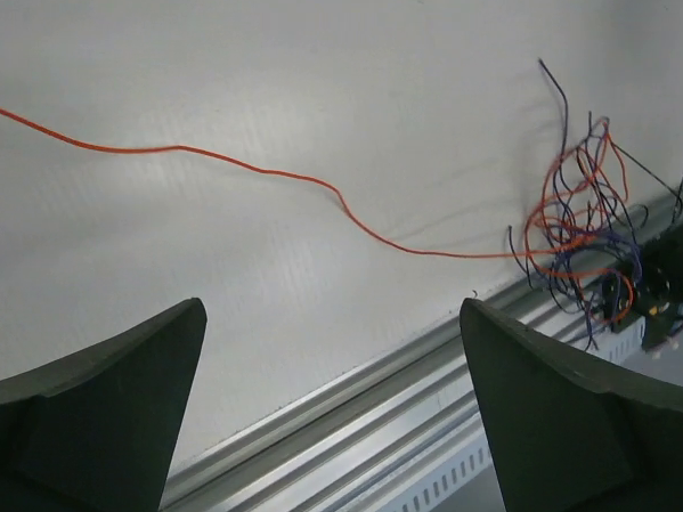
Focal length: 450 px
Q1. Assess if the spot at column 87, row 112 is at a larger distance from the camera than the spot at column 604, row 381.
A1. yes

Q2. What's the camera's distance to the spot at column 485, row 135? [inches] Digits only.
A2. 13.3

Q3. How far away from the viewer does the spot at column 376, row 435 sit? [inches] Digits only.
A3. 13.4

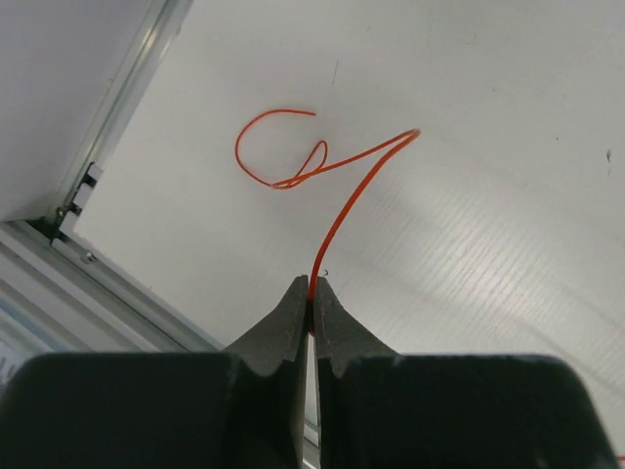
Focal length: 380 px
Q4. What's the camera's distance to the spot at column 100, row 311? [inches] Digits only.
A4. 12.7

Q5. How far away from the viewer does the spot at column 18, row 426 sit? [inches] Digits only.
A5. 1.2

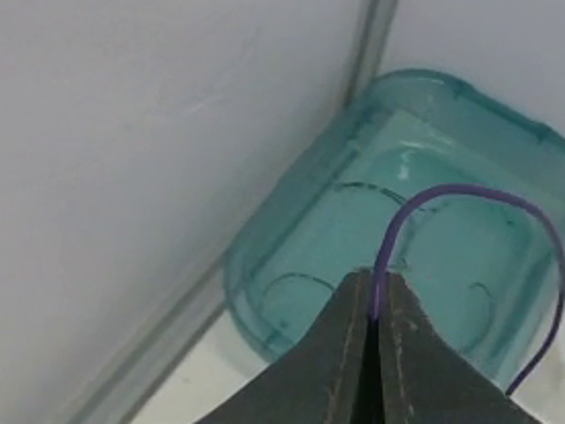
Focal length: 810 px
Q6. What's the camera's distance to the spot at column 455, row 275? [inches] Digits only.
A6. 30.1

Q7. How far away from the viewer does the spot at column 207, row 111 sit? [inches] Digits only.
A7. 24.2

